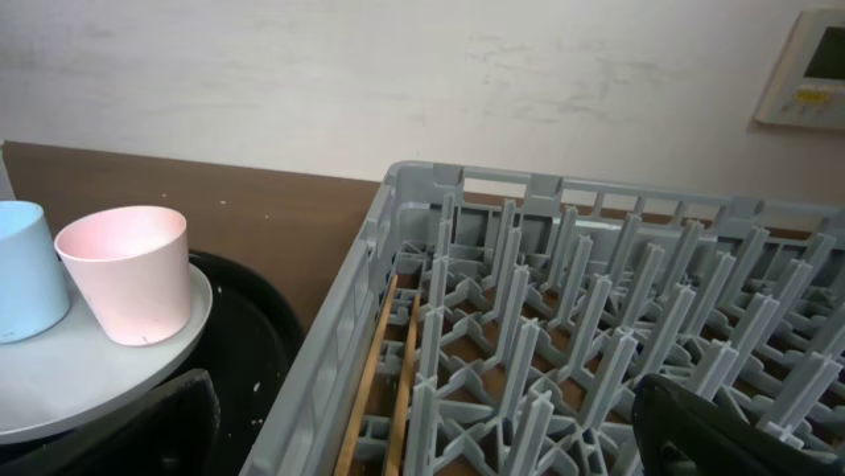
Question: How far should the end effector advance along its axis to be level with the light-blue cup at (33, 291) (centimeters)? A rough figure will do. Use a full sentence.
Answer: The forward offset of the light-blue cup at (33, 291) from the gripper's fingertips along the tool axis is 19 cm.

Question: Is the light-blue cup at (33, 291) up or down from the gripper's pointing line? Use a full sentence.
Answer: For pointing at the light-blue cup at (33, 291), the required vertical shift in the gripper frame is down.

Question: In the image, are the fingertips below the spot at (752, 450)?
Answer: No.

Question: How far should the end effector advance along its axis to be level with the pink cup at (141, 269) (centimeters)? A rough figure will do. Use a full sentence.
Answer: The forward offset of the pink cup at (141, 269) from the gripper's fingertips along the tool axis is 17 cm.

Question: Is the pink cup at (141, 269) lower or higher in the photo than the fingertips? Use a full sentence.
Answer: In the photo, the pink cup at (141, 269) appears higher than the fingertips.

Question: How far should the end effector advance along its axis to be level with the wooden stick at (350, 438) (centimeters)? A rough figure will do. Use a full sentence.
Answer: The forward offset of the wooden stick at (350, 438) from the gripper's fingertips along the tool axis is 11 cm.

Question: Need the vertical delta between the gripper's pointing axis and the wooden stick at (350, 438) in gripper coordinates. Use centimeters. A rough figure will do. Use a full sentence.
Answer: To line the gripper up with the wooden stick at (350, 438) in its own frame, it must move 14 cm down.

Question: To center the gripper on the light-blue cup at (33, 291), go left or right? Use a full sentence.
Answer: Relative to the gripper, the light-blue cup at (33, 291) is on the left.

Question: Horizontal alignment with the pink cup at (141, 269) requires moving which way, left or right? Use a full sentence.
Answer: Relative to the gripper, the pink cup at (141, 269) is on the left.

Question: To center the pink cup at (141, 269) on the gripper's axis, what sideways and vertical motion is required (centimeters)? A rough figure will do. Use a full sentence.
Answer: In the gripper frame, pointing the fingers straight at the pink cup at (141, 269) calls for a shift of 18 cm left and 6 cm down.

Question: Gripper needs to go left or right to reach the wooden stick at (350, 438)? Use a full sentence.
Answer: To center on the wooden stick at (350, 438), the arm must translate left.

